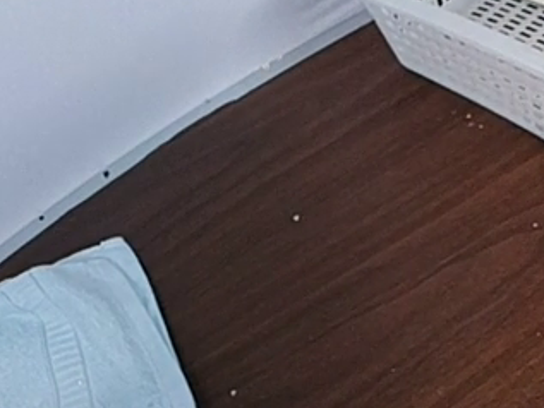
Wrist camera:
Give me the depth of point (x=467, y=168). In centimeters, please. 36.8
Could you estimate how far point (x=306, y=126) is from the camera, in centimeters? 43.0
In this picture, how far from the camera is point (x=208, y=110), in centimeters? 48.8
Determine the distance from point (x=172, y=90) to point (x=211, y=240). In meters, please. 0.154
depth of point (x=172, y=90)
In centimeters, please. 47.6
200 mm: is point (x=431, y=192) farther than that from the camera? Yes
